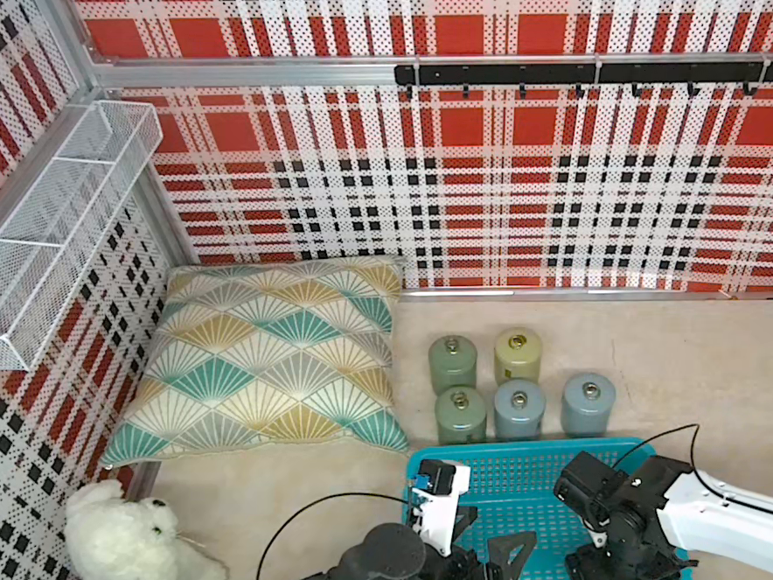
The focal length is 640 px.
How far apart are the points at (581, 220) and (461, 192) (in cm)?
22.9
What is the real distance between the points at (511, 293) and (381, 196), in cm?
32.8
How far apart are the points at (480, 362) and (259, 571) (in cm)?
54.5
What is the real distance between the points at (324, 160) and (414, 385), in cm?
40.4
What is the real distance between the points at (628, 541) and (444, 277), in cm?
76.0
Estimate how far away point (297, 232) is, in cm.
118.6
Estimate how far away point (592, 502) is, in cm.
68.8
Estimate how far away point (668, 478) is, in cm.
62.1
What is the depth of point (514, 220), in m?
1.176
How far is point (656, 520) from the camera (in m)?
0.603
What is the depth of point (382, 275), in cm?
113.2
